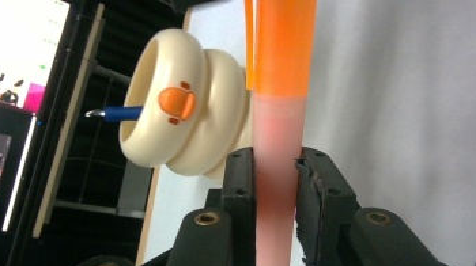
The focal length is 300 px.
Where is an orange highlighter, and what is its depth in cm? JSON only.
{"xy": [278, 64], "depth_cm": 8.1}
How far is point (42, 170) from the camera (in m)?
1.056
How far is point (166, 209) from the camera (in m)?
0.386
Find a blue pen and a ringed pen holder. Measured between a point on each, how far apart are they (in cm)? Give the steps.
Blue pen: at (114, 113), depth ≈ 22.8 cm
Ringed pen holder: at (192, 125), depth ≈ 19.0 cm
Difference across the image ≈ 6.9 cm
Depth difference = 22.8 - 19.0 = 3.8 cm
Straight-line distance = √(difference across the image² + depth difference²) = √(6.9² + 3.8²) = 7.9 cm
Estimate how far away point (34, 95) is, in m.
1.385
